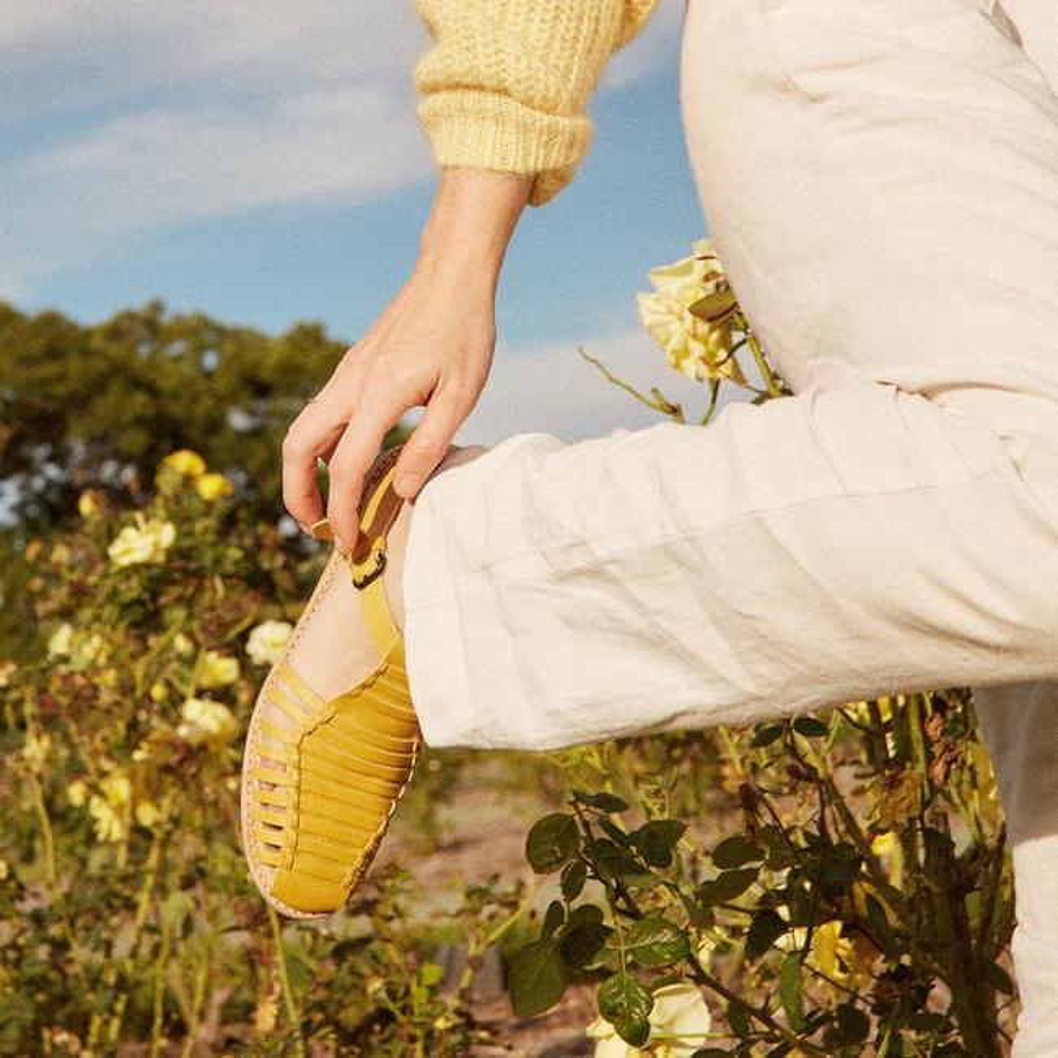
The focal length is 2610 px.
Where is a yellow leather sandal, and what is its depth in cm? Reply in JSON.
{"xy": [332, 743], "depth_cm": 129.3}
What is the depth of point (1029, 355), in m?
1.026
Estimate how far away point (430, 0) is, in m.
1.272
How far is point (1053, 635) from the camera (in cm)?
99.9
